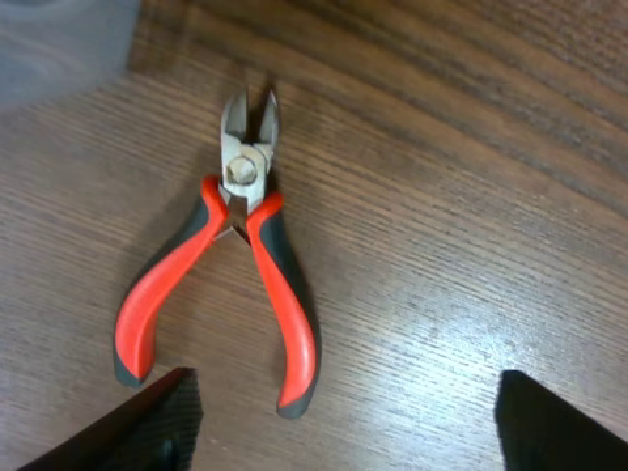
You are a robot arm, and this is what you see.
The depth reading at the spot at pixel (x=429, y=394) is 15.6 centimeters.
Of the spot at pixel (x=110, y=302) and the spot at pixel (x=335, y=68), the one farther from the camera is the spot at pixel (x=110, y=302).
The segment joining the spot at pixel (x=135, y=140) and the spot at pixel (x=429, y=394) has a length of 13.2 centimeters.
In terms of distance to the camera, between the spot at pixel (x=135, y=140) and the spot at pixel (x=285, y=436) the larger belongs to the spot at pixel (x=285, y=436).
